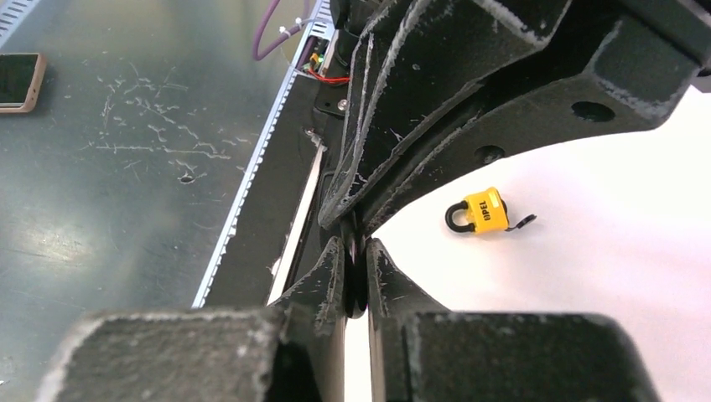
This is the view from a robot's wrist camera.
I want to know how far the spot at pixel column 109, row 201 is from the camera. (Unit: mm) Digits only.
378

Depth to the spot at pixel column 107, row 238, please. (Unit: mm) Digits only.
364

Is the spot at pixel column 180, row 68 set back farther from the camera than the spot at pixel column 678, row 54? Answer yes or no.
Yes.

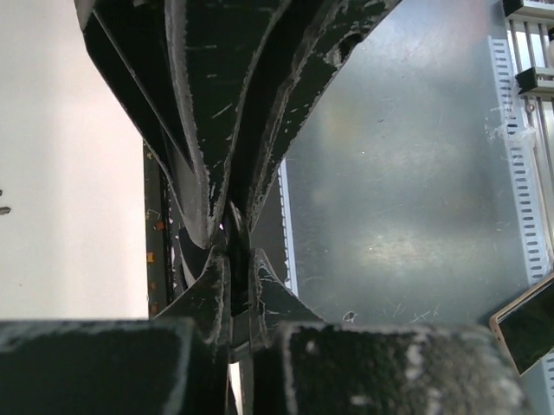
I want to know how far the spot at pixel column 95, row 94 is from the camera. (Unit: mm) Digits only.
349

Depth to the spot at pixel column 91, row 37, please. (Unit: mm) Digits only.
99

Is the spot at pixel column 67, row 255 set back farther from the camera than the spot at pixel column 150, row 335? Answer yes or no.
Yes.

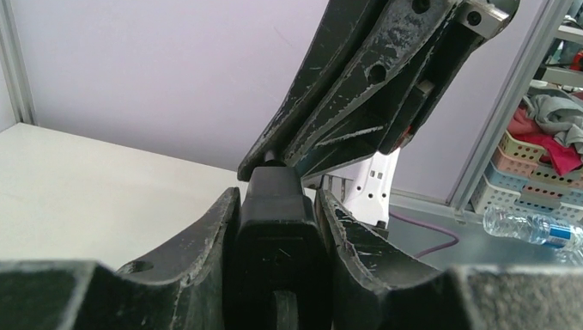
I want to know how far the spot at pixel column 406, row 8 is from the camera. (Unit: mm) Digits only.
145

Depth to the spot at pixel column 183, row 266, please. (Unit: mm) Digits only.
75

Is the spot at pixel column 490, row 57 set back farther from the camera than the spot at pixel column 370, row 86? Answer yes or no.
Yes.

